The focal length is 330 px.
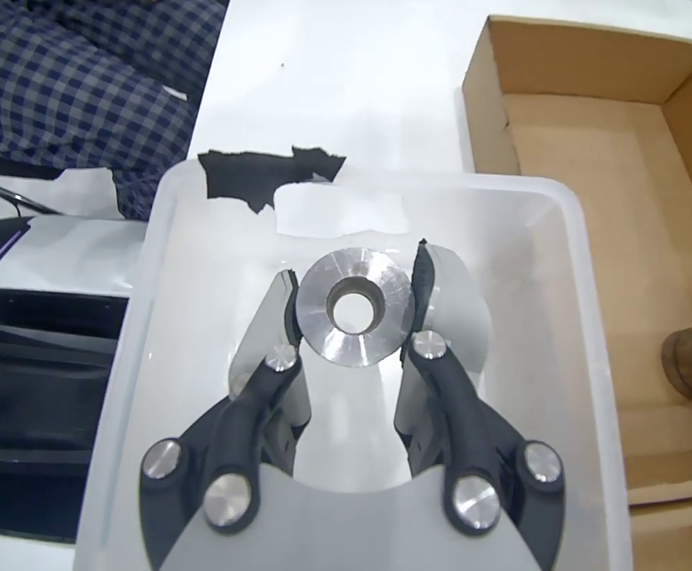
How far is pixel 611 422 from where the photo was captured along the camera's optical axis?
119 mm

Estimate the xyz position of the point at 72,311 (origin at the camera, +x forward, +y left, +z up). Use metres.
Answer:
(0.502, 0.412, -0.039)

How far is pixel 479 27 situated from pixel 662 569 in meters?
0.47

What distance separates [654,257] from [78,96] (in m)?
0.60

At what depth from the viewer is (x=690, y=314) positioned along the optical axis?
22.3 cm

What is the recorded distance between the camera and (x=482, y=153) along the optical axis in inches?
9.59

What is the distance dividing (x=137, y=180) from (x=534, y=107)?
1.612ft

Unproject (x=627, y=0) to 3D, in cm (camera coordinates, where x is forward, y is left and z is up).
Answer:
(33.7, -34.4, 34.9)

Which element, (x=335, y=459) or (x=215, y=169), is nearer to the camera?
(x=215, y=169)

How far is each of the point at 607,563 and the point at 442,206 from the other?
167 millimetres

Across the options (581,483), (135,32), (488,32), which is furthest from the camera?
(135,32)

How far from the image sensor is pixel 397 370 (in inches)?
8.66

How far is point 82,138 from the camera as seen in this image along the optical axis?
393mm

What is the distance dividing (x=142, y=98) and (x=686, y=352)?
0.58m

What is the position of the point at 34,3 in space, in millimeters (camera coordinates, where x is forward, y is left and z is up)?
(398, 421, 377)

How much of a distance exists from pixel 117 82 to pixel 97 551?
475 mm

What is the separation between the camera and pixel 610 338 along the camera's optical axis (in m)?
0.22

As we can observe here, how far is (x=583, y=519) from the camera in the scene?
0.422 ft

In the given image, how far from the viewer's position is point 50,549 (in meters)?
0.39

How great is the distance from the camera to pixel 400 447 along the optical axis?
8.14 inches

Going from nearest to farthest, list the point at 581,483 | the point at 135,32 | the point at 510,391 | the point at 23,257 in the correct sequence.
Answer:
the point at 581,483
the point at 510,391
the point at 135,32
the point at 23,257

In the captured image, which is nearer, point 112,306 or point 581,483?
point 581,483

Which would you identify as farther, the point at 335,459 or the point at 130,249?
the point at 130,249
